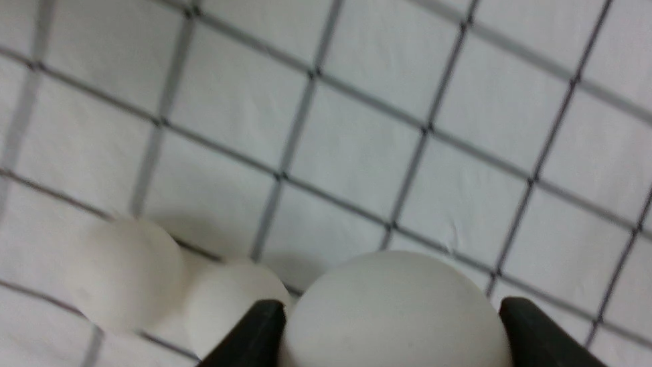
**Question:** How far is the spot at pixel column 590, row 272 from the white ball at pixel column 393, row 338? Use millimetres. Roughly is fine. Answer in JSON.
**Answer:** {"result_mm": 186}

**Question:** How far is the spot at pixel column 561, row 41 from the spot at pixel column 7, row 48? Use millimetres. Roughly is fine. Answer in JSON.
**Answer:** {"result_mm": 205}

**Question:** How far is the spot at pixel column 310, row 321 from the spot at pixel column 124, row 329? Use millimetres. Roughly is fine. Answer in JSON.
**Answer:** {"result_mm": 144}

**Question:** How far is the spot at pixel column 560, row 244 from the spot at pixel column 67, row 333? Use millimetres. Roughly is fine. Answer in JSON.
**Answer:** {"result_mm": 204}

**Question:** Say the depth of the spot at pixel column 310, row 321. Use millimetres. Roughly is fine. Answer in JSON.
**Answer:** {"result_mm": 98}

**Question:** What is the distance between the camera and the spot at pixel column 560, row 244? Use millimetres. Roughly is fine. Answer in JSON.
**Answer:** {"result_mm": 245}

